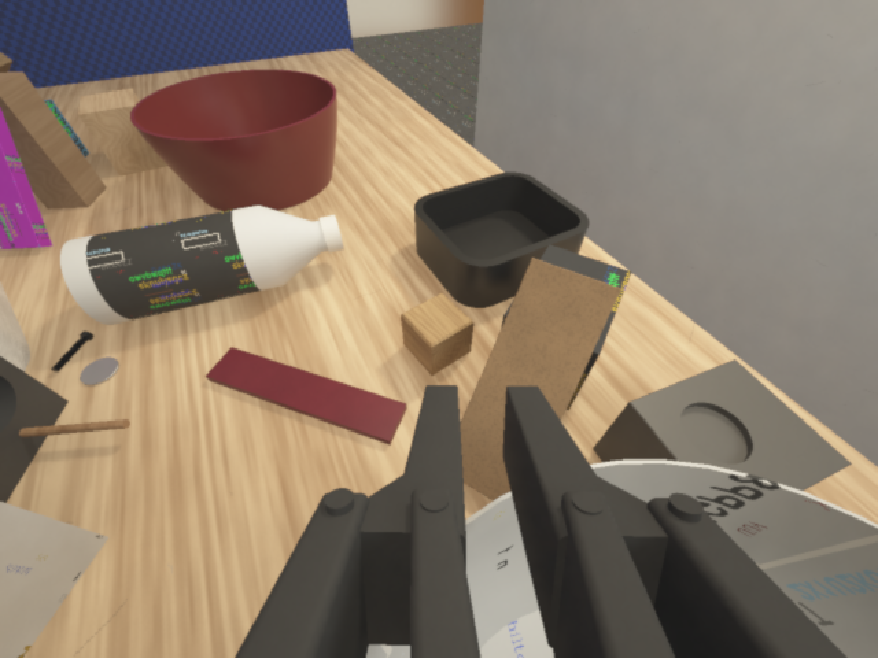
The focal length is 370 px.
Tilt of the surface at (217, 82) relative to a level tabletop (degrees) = 81 deg
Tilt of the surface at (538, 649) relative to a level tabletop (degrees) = 0 deg
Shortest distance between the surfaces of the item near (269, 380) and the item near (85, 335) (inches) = 4.2 inches
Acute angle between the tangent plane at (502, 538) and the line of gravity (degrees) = 9 deg
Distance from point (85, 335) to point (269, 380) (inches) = 6.1 inches
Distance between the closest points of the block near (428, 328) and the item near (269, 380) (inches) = 1.2 inches
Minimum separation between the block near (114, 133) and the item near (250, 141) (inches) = 1.6 inches
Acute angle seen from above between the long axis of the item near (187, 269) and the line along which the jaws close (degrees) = 21 deg
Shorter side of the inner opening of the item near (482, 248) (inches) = 3.9 inches
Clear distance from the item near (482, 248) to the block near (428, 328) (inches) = 1.1 inches
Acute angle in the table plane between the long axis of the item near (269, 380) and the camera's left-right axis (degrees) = 20 deg
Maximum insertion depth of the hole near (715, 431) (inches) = 0.2 inches
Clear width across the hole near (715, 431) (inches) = 1.2 inches
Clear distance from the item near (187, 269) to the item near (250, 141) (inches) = 2.5 inches
